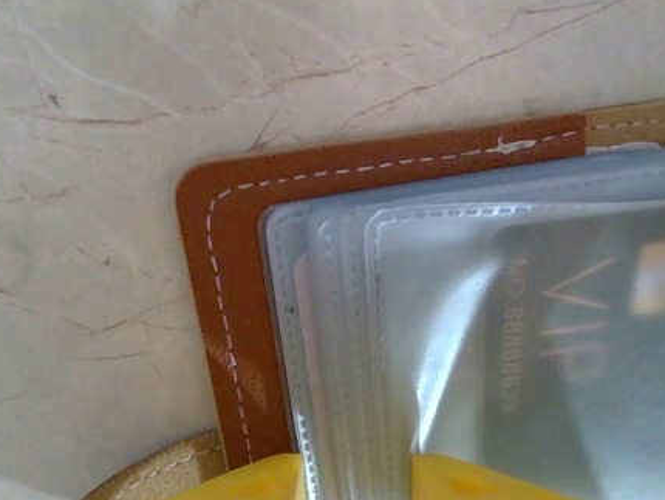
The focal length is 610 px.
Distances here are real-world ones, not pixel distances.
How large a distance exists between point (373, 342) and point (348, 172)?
2.4 centimetres

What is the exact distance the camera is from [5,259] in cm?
7.9

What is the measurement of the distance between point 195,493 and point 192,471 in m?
0.018

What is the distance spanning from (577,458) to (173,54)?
8.5 cm

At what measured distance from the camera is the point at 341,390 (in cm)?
8.7

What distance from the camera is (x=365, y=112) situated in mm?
81

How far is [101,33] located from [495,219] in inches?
2.13

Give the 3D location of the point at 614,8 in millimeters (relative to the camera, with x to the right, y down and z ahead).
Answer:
(39, -34, 83)

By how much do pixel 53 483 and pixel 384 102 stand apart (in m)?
0.075

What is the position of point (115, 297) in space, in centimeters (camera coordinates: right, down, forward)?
(-3.0, 0.7, 8.4)

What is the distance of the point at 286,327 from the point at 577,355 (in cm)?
4.3

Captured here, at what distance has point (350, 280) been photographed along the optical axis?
0.081 m

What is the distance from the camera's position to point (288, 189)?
8.1 cm

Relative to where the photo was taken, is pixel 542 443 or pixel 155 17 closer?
pixel 155 17

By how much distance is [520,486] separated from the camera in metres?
0.075

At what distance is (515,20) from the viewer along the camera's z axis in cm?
8.1

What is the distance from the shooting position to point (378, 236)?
7.9cm

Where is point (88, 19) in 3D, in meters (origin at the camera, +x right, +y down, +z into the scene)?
(-0.028, -0.027, 0.071)

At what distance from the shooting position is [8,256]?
0.079 metres
